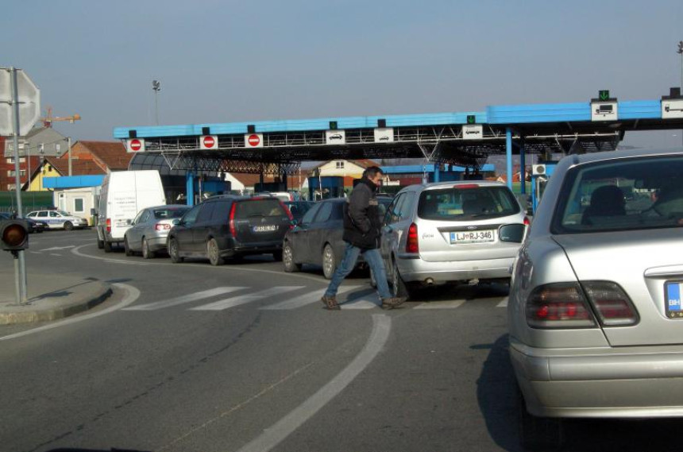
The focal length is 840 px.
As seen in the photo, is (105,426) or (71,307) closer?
(105,426)

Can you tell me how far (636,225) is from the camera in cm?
468

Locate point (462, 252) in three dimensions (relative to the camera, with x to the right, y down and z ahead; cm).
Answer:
(166, 36, 1156)

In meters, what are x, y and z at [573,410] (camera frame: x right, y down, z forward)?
(1.16, 0.92, 4.22)

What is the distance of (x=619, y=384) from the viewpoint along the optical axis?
412 centimetres

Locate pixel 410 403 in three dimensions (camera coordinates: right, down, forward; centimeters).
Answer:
(52, 133, 631)

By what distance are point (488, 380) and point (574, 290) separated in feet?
9.51

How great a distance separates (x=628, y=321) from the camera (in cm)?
417

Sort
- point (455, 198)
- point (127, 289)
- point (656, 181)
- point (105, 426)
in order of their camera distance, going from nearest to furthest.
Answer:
point (656, 181)
point (105, 426)
point (455, 198)
point (127, 289)

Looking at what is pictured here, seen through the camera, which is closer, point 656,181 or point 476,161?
point 656,181

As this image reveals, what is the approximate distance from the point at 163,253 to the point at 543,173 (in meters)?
13.0

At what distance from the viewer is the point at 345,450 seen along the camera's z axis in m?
5.21

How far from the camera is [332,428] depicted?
5711 millimetres

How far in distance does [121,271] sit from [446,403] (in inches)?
645

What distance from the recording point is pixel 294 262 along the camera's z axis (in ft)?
60.6

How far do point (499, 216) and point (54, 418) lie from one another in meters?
7.16

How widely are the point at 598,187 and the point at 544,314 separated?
45.1 inches

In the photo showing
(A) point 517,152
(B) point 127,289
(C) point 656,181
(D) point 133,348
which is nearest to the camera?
(C) point 656,181

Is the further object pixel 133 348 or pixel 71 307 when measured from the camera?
pixel 71 307

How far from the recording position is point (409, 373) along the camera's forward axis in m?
7.35

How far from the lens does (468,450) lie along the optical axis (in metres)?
5.14

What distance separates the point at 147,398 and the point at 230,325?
4.02 m

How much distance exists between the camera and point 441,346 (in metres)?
8.60
